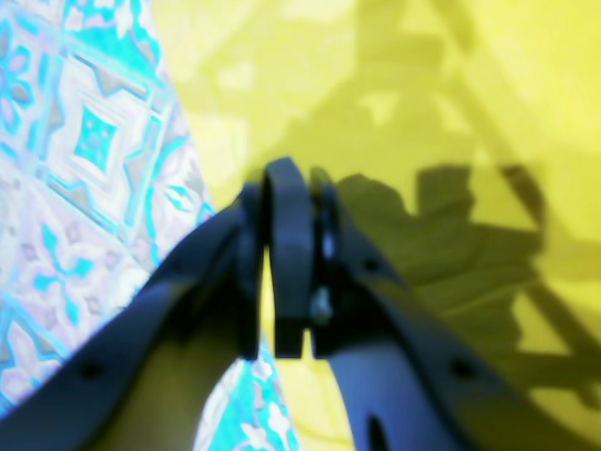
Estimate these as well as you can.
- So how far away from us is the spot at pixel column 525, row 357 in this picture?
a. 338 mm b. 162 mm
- b
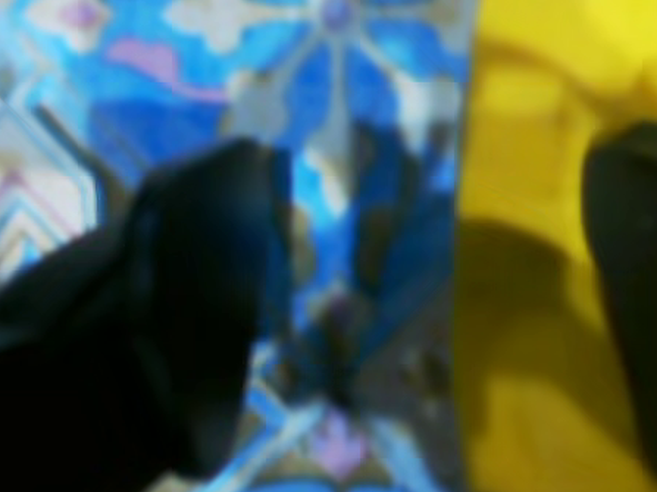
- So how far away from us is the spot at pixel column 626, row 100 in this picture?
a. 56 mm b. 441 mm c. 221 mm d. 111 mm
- d
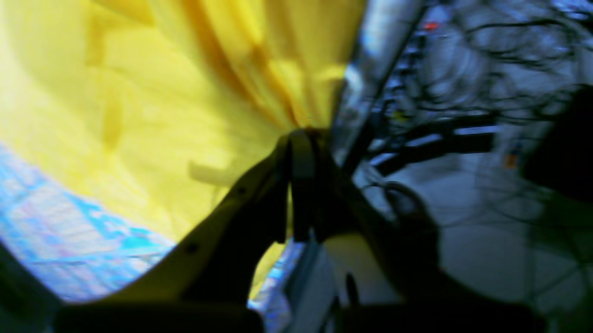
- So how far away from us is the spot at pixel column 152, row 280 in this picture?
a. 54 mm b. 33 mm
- a
